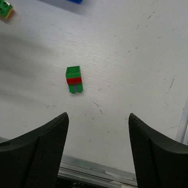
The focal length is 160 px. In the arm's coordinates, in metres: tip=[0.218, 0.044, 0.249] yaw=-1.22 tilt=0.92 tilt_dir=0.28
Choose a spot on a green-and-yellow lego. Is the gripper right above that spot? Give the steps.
Green-and-yellow lego: at (2, 8)
Going straight down, the gripper lands at: (92, 107)
Gap right in the picture ≈ -0.204 m
Gap up in the picture ≈ 0.220 m
Picture right, in the arm's axes = (cos(yaw), sin(yaw)) = (cos(-1.22), sin(-1.22)) = (0.344, -0.939)
Picture up, in the arm's axes = (-sin(yaw), cos(yaw)) = (0.939, 0.344)
Move = gap right * picture right + gap up * picture up = -0.204 * (0.344, -0.939) + 0.220 * (0.939, 0.344) = (0.136, 0.267) m
Target = tip + move = (0.218, 0.044) + (0.136, 0.267) = (0.354, 0.311) m
Length of the move = sqrt(0.136^2 + 0.267^2) = 0.300 m
Lined up (within 0.02 m)? 0.300 >= 0.02, so no
